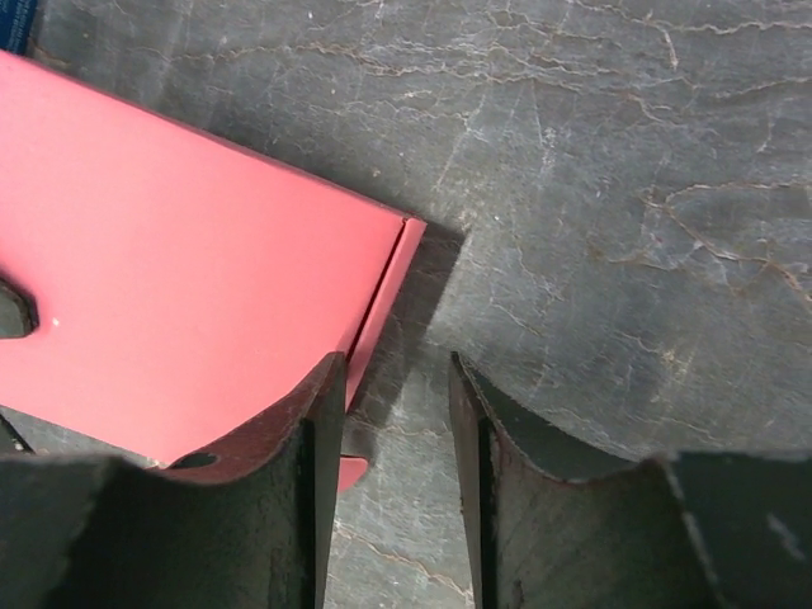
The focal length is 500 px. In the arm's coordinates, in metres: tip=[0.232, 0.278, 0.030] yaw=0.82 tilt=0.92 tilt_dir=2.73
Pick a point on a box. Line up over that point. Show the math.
Box: pixel (193, 269)
Where the gripper would land: (420, 357)
Error right in the picture ≈ -0.057 m
Error up in the picture ≈ 0.029 m
Picture right, in the arm's axes = (cos(yaw), sin(yaw)) = (cos(0.82), sin(0.82)) = (0.682, 0.731)
Picture up, in the arm's axes = (-sin(yaw), cos(yaw)) = (-0.731, 0.682)
Move = error right * picture right + error up * picture up = -0.057 * (0.682, 0.731) + 0.029 * (-0.731, 0.682) = (-0.060, -0.022) m
New position = tip + move = (0.232, 0.278) + (-0.060, -0.022) = (0.172, 0.256) m
Distance to move = sqrt((-0.060)^2 + (-0.022)^2) = 0.064 m
Lined up before moving (within 0.02 m)? 0.064 >= 0.02, so no
